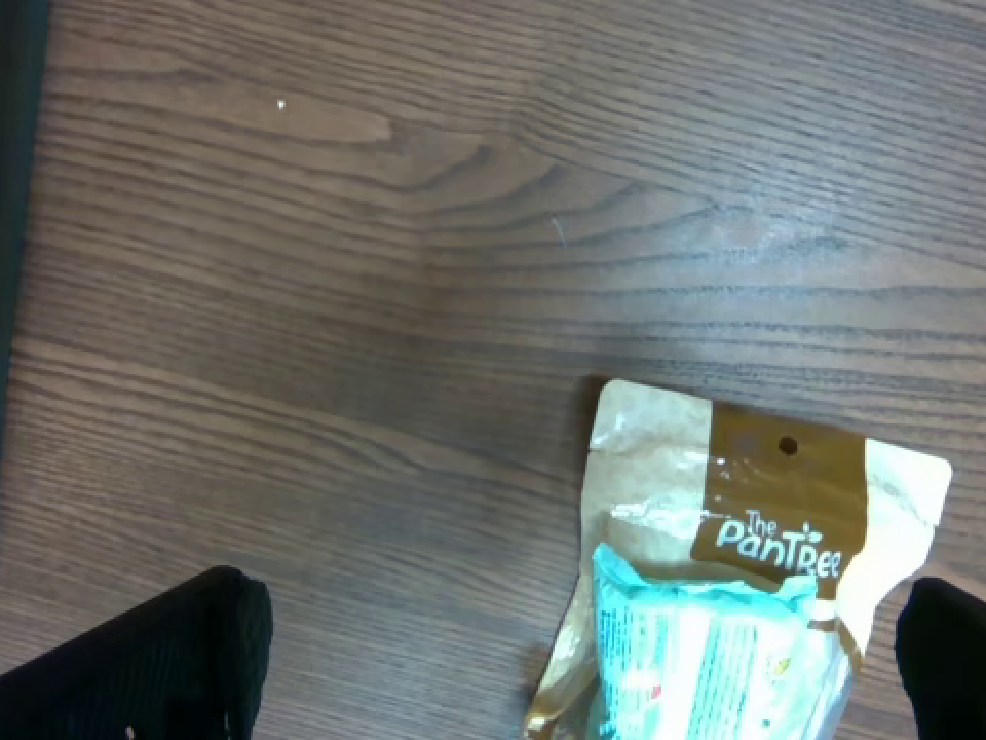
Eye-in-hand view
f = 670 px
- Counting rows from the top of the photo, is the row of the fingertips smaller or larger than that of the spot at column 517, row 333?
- larger
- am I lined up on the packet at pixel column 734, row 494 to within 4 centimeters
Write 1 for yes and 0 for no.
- 0
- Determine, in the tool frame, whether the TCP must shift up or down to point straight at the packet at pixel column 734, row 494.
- down
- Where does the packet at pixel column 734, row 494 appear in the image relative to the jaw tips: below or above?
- above
